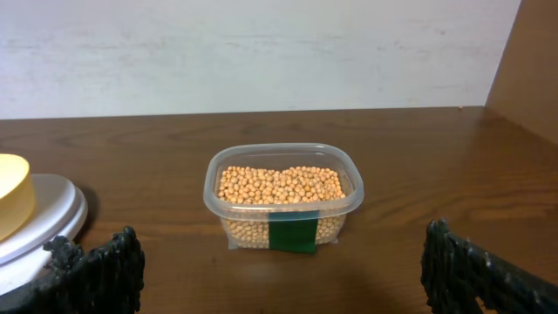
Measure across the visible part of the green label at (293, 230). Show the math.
Actual span ≈ 4.6 cm
Edge pixels: (269, 228), (316, 232)
Span in the image = √((316 - 269)² + (232 - 228)²) = 47 px
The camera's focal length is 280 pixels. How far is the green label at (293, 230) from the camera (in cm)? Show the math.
Distance from the camera = focal length · actual span / span in the image = 280 · 4.6 / 47 = 27.4 cm
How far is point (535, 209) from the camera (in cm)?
34.9
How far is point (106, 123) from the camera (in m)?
0.575
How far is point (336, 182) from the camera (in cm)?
31.7
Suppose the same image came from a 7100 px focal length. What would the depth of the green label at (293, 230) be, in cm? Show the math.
Distance from the camera = focal length · actual span / span in the image = 7100 · 4.6 / 47 = 694.9 cm
